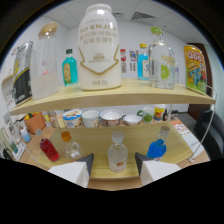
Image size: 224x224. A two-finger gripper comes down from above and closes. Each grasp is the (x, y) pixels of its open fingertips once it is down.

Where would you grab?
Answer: [[61, 149], [78, 141]]

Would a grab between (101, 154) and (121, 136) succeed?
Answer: Yes

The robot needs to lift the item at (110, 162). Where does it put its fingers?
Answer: [[104, 143], [129, 153]]

